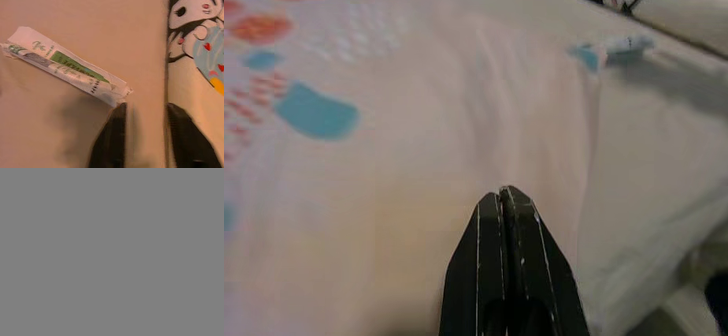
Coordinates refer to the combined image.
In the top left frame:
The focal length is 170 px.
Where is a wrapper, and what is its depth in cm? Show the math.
Position in the image: (66, 67)
Endpoints: (9, 37), (128, 94)
Span in the image = √((128 − 9)² + (94 − 37)²) = 132 px
Physical span ≈ 15.6 cm
Distance = focal length × physical span / span in the image = 170 × 15.6 / 132 = 20.1 cm
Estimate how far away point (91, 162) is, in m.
0.07
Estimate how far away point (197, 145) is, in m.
0.07
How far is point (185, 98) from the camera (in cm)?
20.7
